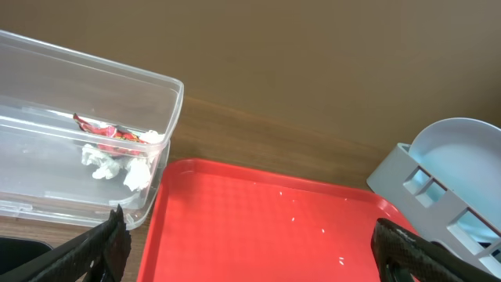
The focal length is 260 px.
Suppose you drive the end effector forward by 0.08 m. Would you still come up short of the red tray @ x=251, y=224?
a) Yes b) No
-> a
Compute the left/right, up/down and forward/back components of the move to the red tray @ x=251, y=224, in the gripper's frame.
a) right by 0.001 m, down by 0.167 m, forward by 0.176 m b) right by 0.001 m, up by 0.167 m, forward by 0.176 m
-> a
